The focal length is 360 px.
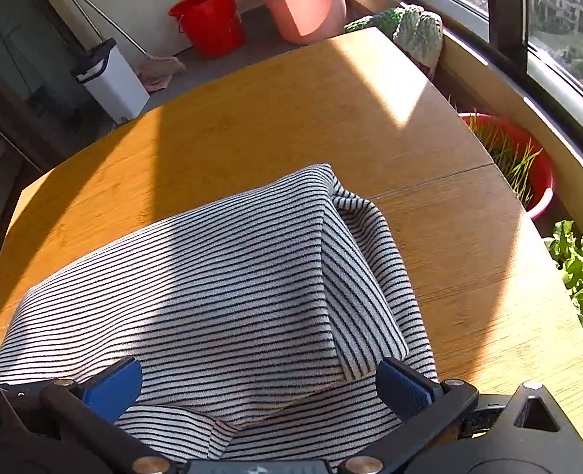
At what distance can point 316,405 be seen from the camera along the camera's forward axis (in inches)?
7.04

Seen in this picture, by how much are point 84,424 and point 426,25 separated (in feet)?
3.904

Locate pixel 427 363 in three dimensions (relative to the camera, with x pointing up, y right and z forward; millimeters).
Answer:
(-64, 72, 172)

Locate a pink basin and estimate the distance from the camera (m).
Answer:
(301, 0), 1.235 m

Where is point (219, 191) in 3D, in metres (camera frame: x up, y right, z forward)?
(0.039, -0.062, 0.307)

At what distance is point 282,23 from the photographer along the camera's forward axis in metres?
1.408

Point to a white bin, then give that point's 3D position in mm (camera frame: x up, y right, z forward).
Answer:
[112, 82], at (716, -776, 1378)

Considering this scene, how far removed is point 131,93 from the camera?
150.2 centimetres

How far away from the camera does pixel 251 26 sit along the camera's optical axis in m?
1.712

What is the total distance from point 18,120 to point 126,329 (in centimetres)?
135.6

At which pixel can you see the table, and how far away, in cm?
(253,130), 34.2 cm

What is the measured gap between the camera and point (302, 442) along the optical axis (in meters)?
0.170

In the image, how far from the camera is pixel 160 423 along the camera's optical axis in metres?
0.160

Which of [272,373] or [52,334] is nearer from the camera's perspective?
[272,373]

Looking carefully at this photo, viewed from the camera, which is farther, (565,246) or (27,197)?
(565,246)

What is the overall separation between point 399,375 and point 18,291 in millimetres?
420

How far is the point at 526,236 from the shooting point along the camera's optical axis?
205mm

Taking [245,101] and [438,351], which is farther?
[245,101]

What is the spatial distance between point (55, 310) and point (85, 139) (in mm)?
1640

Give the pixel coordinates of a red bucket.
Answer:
(210, 18)

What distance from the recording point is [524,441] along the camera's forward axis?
0.054 m
